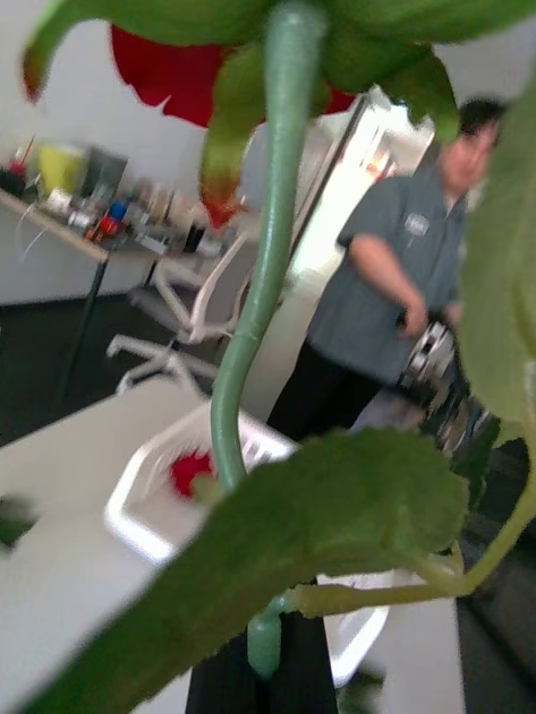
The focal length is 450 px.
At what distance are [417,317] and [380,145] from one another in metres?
4.194

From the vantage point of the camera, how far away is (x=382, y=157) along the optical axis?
482.6 centimetres

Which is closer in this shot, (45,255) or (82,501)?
(82,501)

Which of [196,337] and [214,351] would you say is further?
[214,351]

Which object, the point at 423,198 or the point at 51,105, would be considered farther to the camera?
the point at 51,105

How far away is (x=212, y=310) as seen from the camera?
7.557ft

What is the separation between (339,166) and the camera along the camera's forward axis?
488.7cm

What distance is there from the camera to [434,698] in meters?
0.582

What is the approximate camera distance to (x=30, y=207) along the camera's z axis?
6.229ft

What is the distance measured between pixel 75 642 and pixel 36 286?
2.515m

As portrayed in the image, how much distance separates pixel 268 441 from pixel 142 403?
28.6cm

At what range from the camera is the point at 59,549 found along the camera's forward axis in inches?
21.34

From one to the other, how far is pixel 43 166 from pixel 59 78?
0.396 m

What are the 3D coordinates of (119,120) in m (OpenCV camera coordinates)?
(-0.815, -1.303, 2.419)

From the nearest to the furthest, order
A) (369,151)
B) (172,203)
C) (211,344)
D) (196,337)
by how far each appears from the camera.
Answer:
(196,337)
(172,203)
(211,344)
(369,151)

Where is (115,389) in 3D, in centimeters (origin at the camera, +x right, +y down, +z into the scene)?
(-80.8, 17.4, 234.2)

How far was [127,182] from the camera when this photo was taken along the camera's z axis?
2721 millimetres

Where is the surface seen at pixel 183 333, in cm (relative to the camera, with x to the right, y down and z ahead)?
(-45.0, -12.6, 235.6)

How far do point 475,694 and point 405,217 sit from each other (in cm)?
170.0

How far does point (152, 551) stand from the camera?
0.571 meters

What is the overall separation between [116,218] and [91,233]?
1.388 feet

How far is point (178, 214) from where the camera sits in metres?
2.817

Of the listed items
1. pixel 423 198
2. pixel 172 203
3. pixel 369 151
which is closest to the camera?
pixel 423 198
